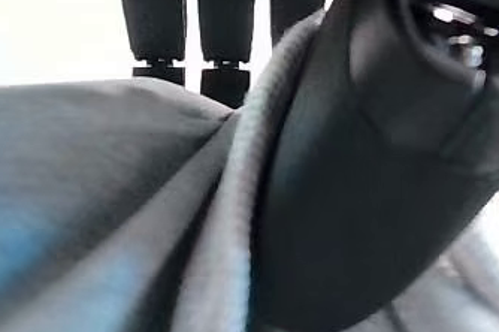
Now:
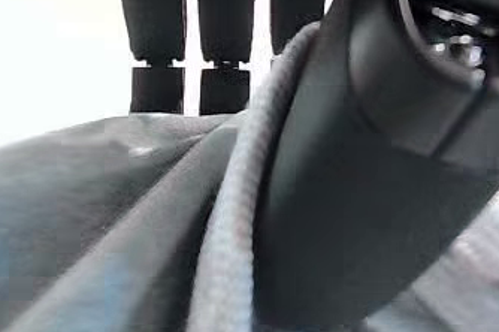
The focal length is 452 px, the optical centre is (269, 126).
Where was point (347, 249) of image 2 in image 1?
on the gripper
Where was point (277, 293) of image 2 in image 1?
on the gripper
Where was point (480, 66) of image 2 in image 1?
on the gripper
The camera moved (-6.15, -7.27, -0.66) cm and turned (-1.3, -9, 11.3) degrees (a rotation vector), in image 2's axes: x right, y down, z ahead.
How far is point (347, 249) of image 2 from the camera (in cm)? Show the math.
In image 1: it moves with the camera, so can't triangulate
Depth ≈ 6.6 cm
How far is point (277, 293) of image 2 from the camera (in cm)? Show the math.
In image 1: it moves with the camera, so can't triangulate
Depth ≈ 7.5 cm
